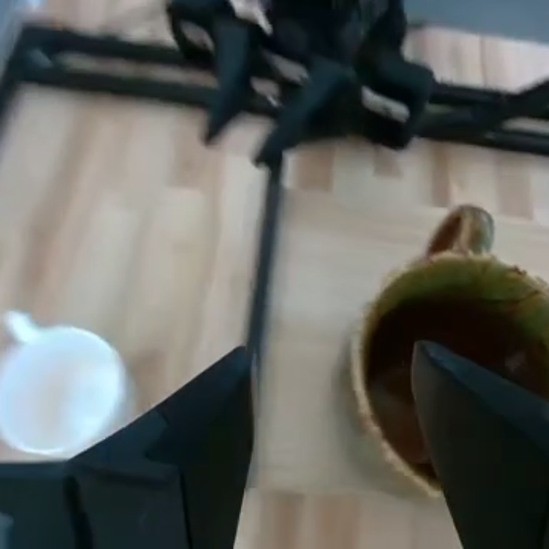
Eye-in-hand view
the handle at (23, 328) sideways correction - Left by 8in
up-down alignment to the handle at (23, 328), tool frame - Down by 4in
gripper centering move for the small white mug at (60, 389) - Left by 7in / down by 5in
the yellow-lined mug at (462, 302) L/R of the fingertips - Right
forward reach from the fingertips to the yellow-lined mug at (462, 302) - 5in
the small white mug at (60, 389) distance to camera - 13in
